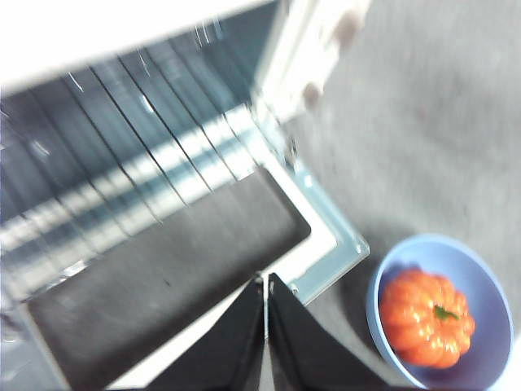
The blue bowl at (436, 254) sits 297 mm from the gripper's fingertips.
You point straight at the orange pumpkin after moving 135 mm to the right and 139 mm down.
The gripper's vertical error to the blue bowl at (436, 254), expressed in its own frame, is 112 mm down.
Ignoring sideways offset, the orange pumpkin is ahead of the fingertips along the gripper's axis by 153 mm.
